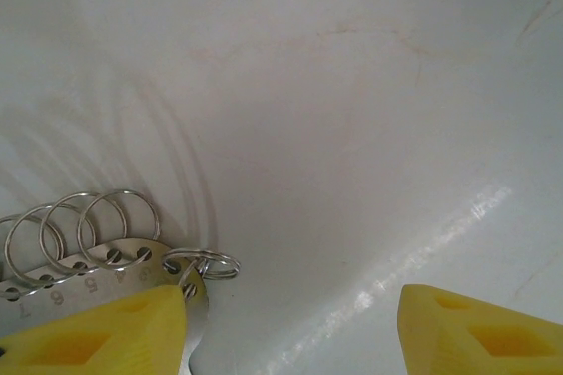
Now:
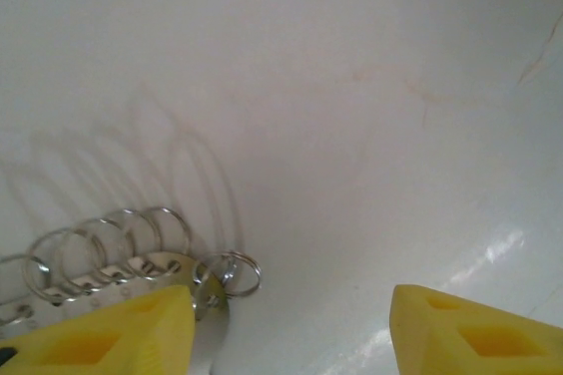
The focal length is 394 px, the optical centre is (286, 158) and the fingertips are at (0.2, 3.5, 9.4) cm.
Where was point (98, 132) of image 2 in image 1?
[47, 106]
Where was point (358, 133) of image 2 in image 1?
[345, 93]
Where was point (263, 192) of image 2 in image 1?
[238, 167]
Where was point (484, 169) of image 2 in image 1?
[484, 130]
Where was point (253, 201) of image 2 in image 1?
[227, 178]
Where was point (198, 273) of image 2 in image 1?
[170, 261]
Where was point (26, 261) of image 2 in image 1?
out of view
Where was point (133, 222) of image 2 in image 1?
[94, 207]
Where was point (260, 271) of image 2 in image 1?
[239, 255]
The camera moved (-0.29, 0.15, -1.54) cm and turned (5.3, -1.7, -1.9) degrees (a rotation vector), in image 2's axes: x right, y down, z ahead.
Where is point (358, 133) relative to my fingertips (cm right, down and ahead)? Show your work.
Same point in image 1: (345, 93)
Lens distortion: small
Without the rotation = (345, 93) rotated by (-5.3, 1.7, 1.9) degrees = (358, 132)
Shift in y = 132 - 133 = -1 px, too small to triangulate
Depth by eye: about 13.8 cm
Right of the camera = (x - centre x) * depth / focal length = (358 - 286) * 13.8 / 394 = 2.5 cm
Down from the camera = (y - centre y) * depth / focal length = (133 - 158) * 13.8 / 394 = -0.9 cm
From the fingertips = (right, down, depth) - fingertips = (2.5, -0.9, 13.8) - (0.2, 3.5, 9.4) = (2.3, -4.4, 4.4) cm
Between the fingers? no
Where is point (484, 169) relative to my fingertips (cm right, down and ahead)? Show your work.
Same point in image 1: (484, 130)
Lens distortion: small
Without the rotation = (484, 130) rotated by (-5.3, 1.7, 1.9) degrees = (499, 173)
Shift in x = 499 - 484 = 15 px
Pixels from centre = 499 - 286 = 213 px
Depth = (focal length * move right - pixels from centre * move ahead) / shift = (394 * (-0.29) - 213 * (-1.54)) / 15 = (-114.26 - (-328.02)) / 15 = 213.76 / 15 = 14.3 cm
Right of the camera = (x - centre x) * depth / focal length = (484 - 286) * 14.3 / 394 = 7.2 cm
Down from the camera = (y - centre y) * depth / focal length = (169 - 158) * 14.3 / 394 = 0.4 cm
From the fingertips = (right, down, depth) - fingertips = (7.2, 0.4, 14.3) - (0.2, 3.5, 9.4) = (7.0, -3.1, 4.9) cm
Between the fingers? no
